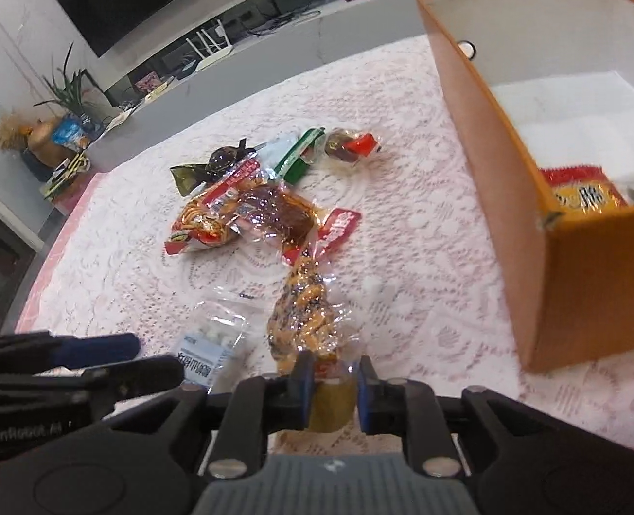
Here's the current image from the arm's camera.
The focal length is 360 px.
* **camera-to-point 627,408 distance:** 11.5 centimetres
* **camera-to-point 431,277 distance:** 21.1 centimetres
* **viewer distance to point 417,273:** 21.6 centimetres
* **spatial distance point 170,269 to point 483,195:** 28.0 centimetres
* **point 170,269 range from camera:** 33.5 centimetres
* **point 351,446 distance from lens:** 16.8 centimetres
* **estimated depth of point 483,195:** 21.1 centimetres
